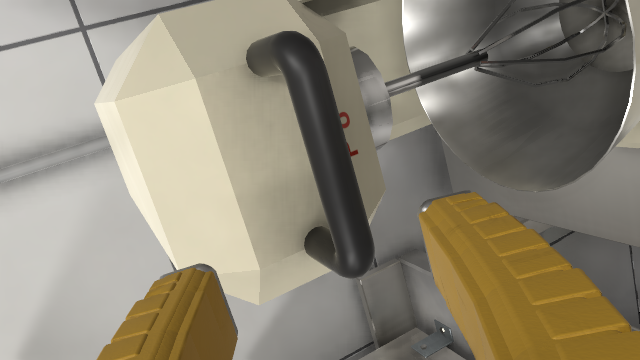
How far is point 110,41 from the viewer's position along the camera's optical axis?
0.67 m

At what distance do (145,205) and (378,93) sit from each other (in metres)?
0.17

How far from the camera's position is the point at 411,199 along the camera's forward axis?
2.931 feet

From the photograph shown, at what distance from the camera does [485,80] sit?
0.56 metres

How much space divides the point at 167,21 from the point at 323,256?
14.1 cm

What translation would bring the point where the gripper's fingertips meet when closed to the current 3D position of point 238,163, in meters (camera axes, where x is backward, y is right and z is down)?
(-0.092, -0.042, -0.038)

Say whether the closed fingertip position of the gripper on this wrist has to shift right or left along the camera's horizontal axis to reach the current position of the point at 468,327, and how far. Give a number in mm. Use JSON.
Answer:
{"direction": "right", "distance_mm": 33}

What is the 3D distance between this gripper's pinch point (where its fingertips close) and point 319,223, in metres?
0.12

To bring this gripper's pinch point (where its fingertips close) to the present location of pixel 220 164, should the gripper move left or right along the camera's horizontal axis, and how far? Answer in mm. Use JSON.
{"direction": "left", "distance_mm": 50}

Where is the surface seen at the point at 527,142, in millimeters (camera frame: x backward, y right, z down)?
(-522, 205, -37)

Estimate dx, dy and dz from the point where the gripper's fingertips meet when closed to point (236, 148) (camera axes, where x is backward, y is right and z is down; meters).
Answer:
(-0.091, -0.042, -0.046)

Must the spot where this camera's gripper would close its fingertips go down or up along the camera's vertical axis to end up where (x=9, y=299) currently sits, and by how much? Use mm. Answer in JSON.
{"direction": "down", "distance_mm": 118}

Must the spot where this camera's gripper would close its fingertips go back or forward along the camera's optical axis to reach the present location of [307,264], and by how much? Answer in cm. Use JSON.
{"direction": "forward", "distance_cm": 13.2}

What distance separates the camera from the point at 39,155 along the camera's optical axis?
651mm

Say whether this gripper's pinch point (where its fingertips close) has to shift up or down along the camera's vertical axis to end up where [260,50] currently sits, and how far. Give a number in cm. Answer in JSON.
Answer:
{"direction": "up", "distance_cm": 8.8}

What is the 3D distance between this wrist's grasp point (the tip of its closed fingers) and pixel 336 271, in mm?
83

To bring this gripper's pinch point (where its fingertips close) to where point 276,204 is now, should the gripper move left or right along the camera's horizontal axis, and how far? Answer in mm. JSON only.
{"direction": "left", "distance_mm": 24}

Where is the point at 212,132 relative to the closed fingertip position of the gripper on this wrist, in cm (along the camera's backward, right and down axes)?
(-8.5, -5.3, -5.3)

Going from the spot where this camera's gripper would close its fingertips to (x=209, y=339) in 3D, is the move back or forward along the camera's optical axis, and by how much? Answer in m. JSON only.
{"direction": "back", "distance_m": 0.024}
